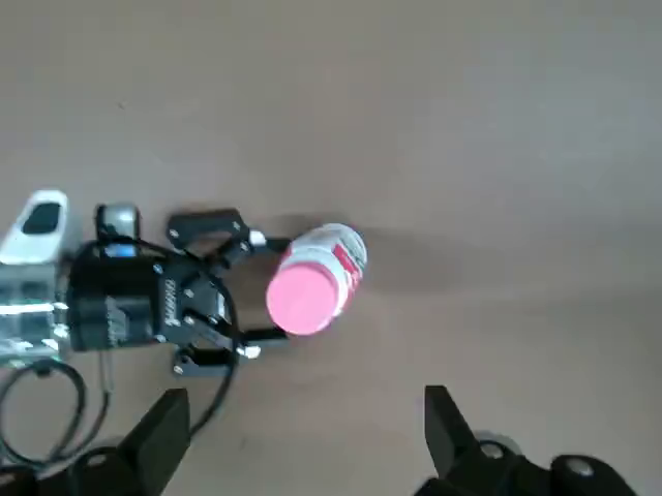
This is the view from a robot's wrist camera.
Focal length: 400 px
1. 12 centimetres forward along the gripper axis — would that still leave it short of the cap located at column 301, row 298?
No
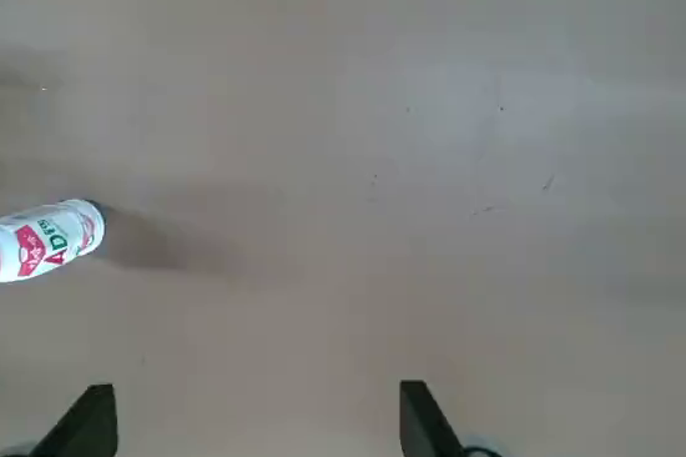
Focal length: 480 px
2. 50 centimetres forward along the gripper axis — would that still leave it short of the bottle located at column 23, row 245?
No
